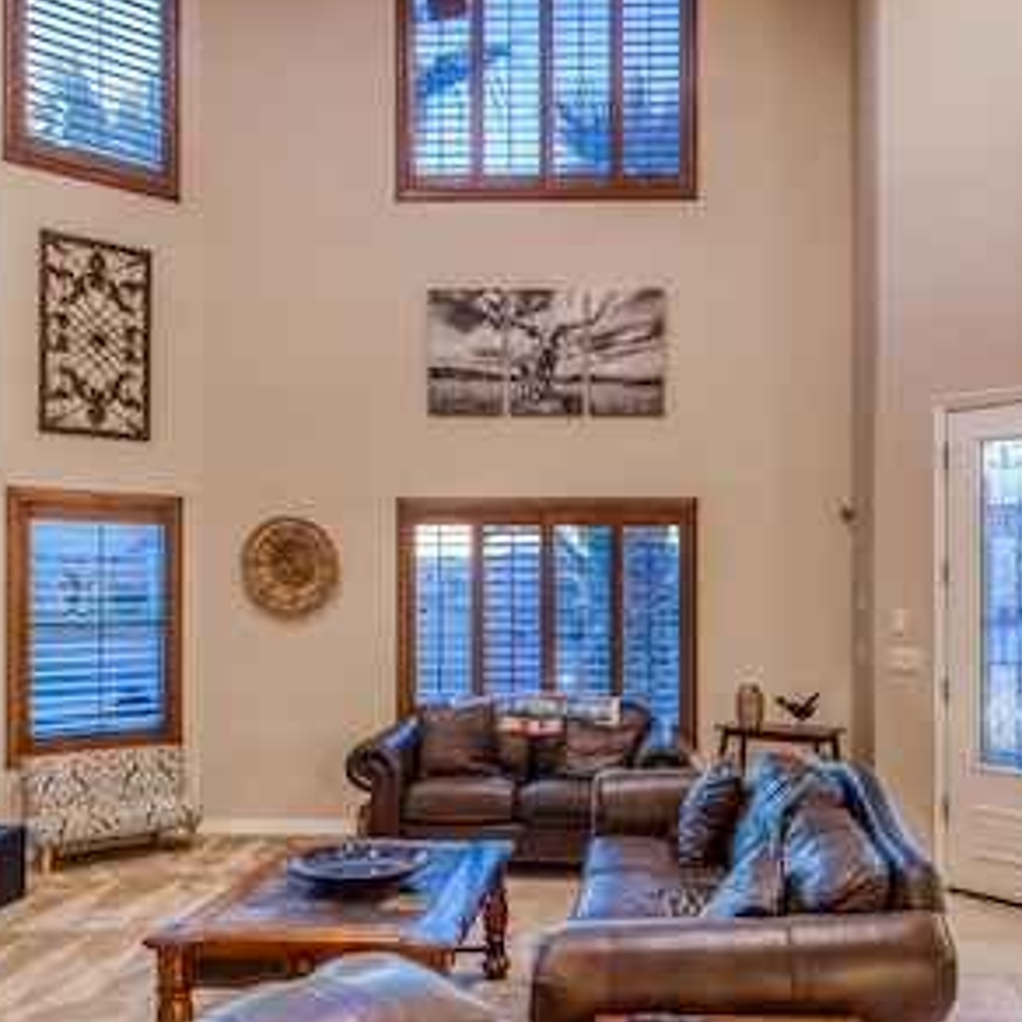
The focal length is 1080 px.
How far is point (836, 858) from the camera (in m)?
2.85
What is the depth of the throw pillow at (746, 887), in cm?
290.8
